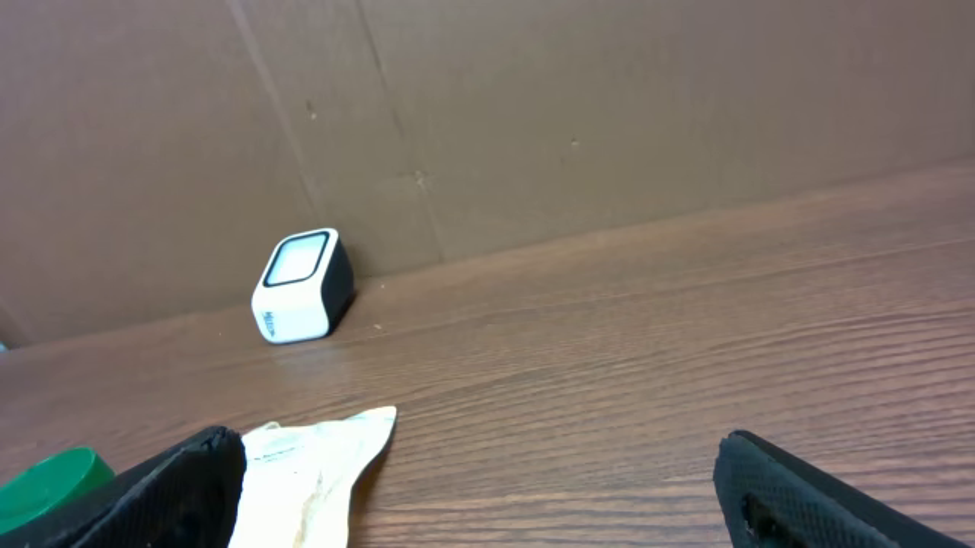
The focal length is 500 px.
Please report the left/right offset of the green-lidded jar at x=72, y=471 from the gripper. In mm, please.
254 millimetres left
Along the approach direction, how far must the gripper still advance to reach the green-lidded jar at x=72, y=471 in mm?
150 millimetres
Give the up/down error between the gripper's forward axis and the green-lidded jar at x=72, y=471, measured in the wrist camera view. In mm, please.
166 millimetres down
